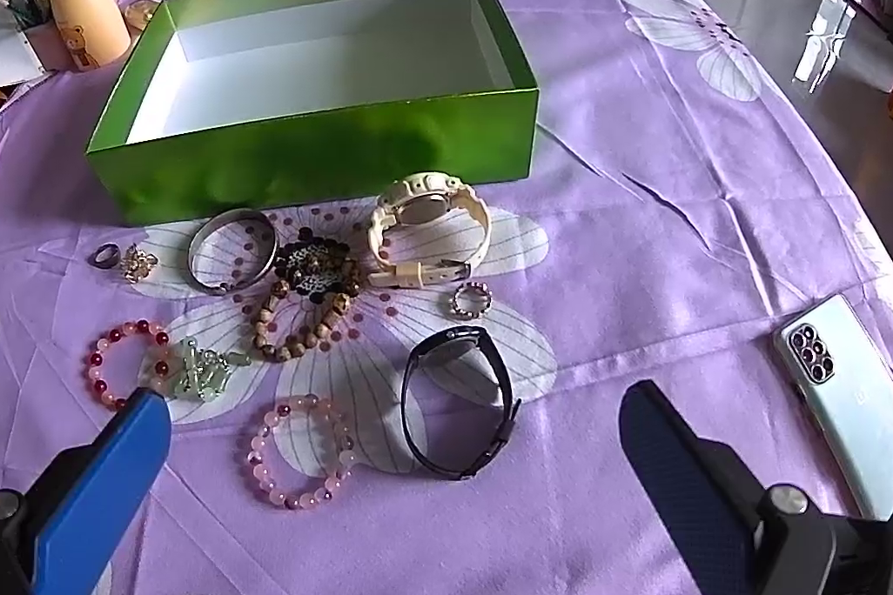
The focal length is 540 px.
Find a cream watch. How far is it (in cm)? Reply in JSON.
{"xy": [423, 197], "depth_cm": 29.5}
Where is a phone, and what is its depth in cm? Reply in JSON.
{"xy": [834, 362], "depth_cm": 22.9}
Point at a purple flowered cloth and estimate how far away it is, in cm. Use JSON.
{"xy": [679, 217], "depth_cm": 31.3}
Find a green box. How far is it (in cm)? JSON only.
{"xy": [345, 79], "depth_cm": 41.8}
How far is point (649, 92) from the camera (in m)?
0.388
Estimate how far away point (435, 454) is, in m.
0.241
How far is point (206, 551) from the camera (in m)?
0.213
